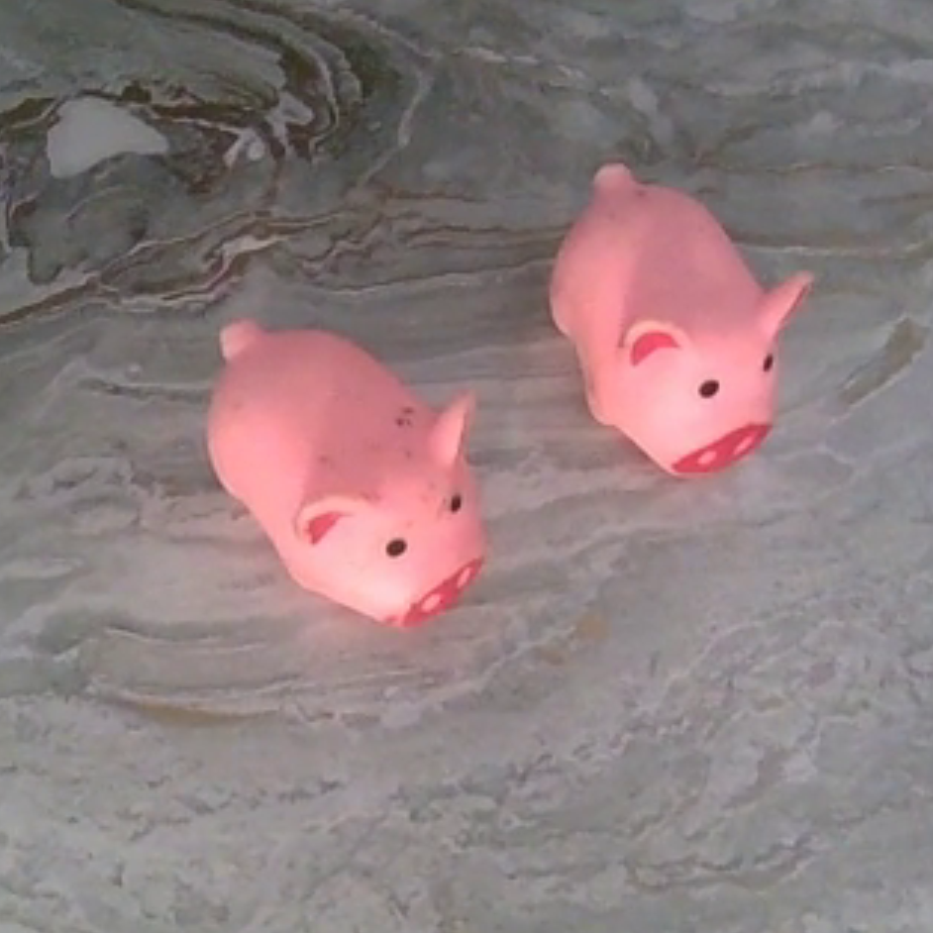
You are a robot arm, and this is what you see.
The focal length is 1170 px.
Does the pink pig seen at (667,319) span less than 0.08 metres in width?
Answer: yes
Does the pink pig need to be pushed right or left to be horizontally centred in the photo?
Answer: left
